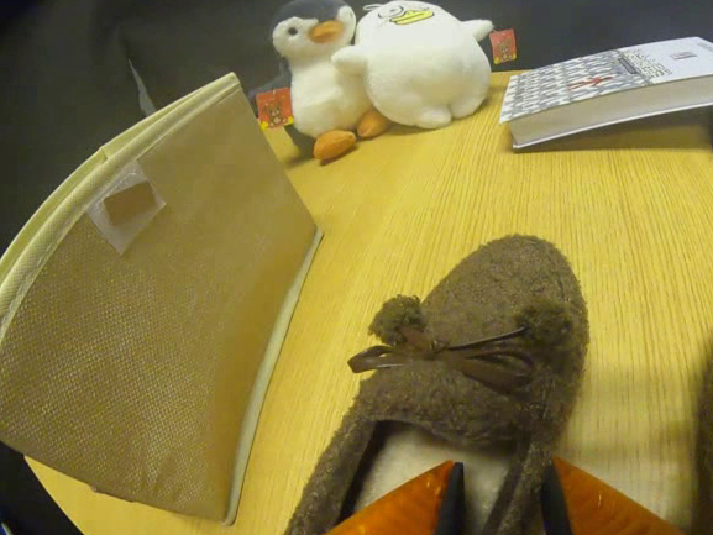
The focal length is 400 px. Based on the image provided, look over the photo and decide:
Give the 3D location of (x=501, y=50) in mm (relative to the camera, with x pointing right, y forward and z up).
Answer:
(148, 419, 318)

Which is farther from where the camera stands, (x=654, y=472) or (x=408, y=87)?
(x=408, y=87)

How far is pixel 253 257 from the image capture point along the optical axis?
272 mm

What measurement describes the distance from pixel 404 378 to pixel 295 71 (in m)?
0.411

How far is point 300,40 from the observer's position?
0.376 meters

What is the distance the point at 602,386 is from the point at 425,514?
0.127 metres

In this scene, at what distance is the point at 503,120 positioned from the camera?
0.319 meters

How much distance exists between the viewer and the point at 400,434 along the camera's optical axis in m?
0.153

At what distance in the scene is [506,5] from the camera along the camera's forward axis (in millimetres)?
458

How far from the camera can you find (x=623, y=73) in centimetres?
27.4

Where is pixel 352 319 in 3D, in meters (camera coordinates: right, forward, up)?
(-0.003, 0.278, -0.040)

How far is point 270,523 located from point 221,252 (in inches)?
7.16

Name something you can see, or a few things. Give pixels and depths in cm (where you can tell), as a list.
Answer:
- storage box [147,341]
- plush penguin [315,72]: 40.7 cm
- wooden table [641,219]: 22.5 cm
- white plush bird [419,61]: 37.3 cm

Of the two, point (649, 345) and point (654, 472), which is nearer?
point (654, 472)

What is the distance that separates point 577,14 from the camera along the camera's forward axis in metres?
0.431

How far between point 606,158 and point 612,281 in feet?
0.479

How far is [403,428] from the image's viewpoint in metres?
0.154

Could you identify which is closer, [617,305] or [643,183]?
[617,305]
